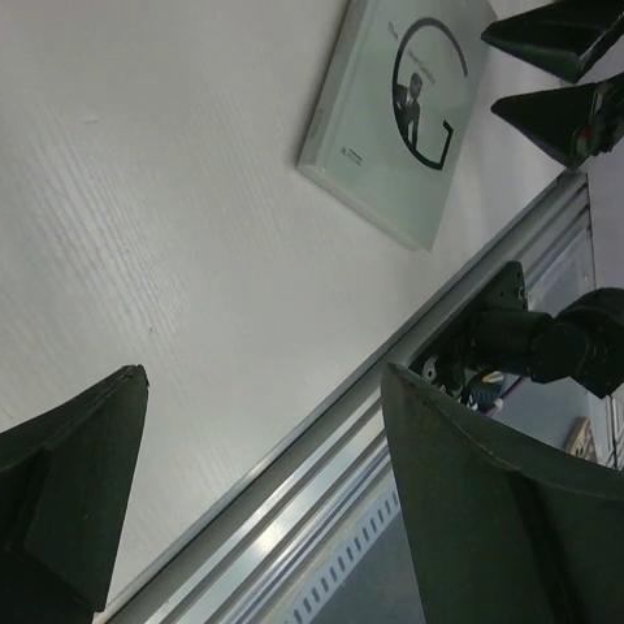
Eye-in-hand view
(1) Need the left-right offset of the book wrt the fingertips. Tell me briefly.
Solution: About 0.098m to the right.
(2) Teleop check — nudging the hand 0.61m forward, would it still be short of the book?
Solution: Nope
